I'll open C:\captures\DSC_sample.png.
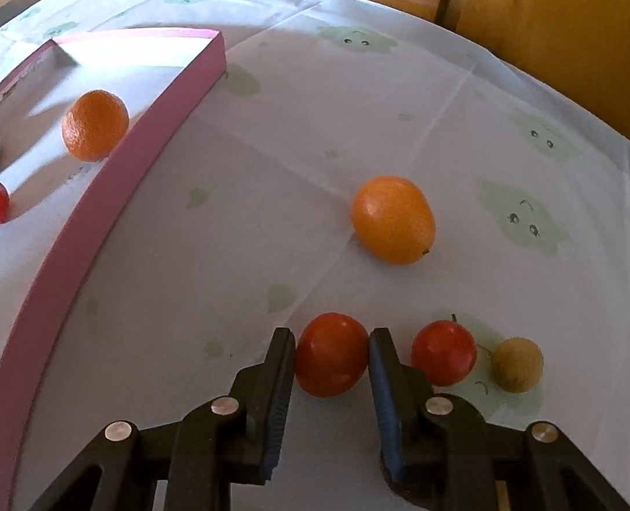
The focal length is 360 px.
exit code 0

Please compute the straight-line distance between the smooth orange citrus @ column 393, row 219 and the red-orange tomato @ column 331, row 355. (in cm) roughly 5.9 cm
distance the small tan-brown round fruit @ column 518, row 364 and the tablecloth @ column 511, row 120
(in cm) roughly 18.4 cm
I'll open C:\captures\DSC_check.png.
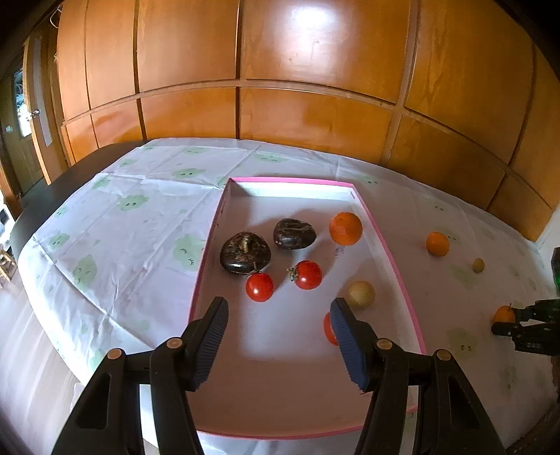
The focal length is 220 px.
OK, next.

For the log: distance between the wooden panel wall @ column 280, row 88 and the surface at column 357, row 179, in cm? roughly 27.7 cm
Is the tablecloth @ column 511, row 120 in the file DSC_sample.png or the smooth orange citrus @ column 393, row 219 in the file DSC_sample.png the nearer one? the smooth orange citrus
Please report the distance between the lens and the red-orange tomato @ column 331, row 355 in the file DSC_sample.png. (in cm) roughly 11.5 cm
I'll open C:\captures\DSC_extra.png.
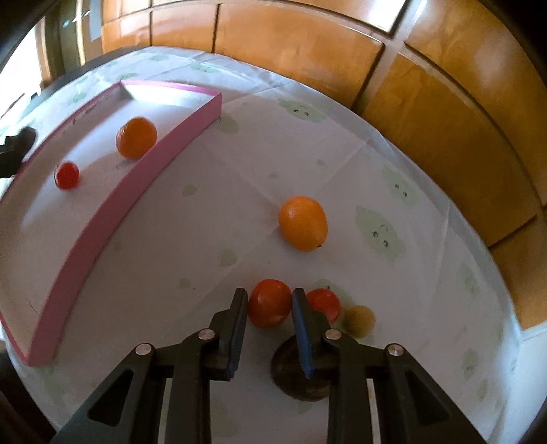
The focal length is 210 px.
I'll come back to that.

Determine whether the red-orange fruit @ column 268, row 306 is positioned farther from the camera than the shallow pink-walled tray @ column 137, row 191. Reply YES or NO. NO
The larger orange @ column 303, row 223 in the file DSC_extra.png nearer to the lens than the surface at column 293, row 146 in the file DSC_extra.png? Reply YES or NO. YES
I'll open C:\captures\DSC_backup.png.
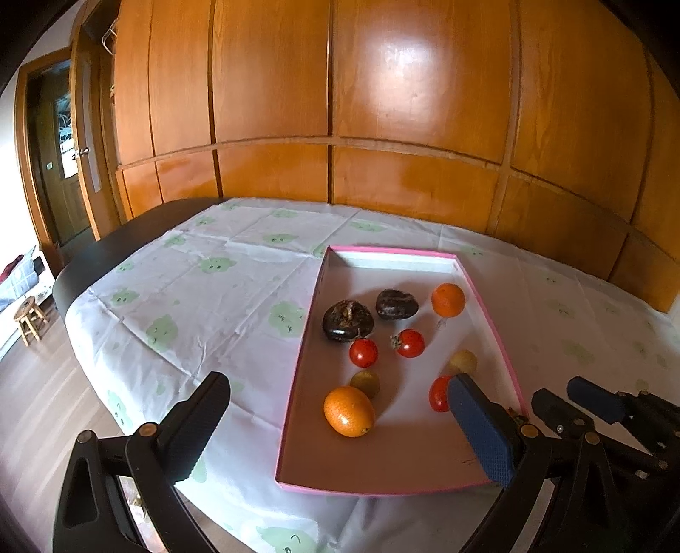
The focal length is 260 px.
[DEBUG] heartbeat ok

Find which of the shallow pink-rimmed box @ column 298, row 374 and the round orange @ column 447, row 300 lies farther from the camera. the round orange
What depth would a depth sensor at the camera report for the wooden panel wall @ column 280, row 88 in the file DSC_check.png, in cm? roughly 40.0 cm
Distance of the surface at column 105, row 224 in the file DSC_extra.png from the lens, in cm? roughly 11.1 cm
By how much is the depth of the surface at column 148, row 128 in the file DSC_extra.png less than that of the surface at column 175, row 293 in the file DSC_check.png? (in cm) 5.8 cm
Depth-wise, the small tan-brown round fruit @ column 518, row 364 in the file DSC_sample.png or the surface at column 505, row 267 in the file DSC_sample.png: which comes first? the small tan-brown round fruit @ column 518, row 364 in the file DSC_sample.png
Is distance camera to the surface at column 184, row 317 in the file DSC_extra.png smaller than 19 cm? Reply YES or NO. YES
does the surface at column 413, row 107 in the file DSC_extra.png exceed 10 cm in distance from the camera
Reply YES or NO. YES
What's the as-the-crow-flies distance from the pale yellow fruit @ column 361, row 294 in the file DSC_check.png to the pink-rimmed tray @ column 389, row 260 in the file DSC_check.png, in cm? roughly 5.5 cm
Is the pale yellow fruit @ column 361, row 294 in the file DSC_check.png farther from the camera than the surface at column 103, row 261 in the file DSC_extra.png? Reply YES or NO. YES
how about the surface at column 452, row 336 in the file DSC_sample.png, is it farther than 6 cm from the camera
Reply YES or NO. YES
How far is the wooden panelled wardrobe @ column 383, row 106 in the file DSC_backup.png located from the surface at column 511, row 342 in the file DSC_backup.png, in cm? roughly 48.5 cm
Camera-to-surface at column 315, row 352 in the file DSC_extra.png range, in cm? roughly 7.1 cm
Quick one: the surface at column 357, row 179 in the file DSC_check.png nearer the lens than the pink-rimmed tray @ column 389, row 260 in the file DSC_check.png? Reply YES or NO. NO
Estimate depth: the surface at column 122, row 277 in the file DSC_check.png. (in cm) roughly 19.6 cm
